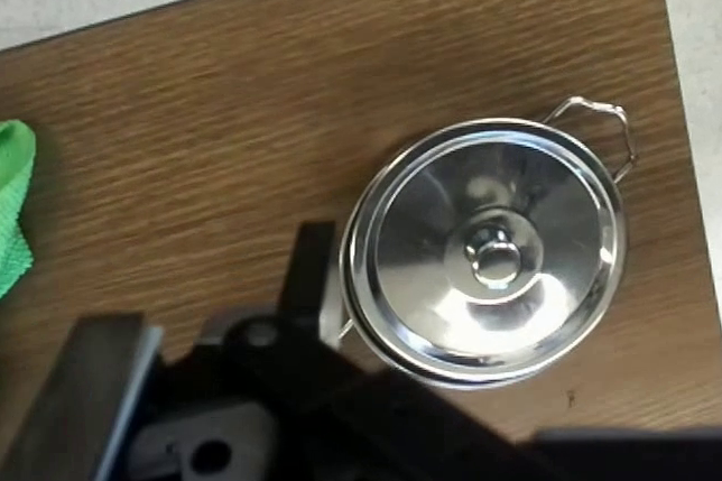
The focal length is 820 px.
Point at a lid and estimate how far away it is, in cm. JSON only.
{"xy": [437, 237], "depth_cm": 29.1}
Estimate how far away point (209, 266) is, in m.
0.316
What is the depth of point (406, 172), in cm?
28.7
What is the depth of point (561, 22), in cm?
30.2
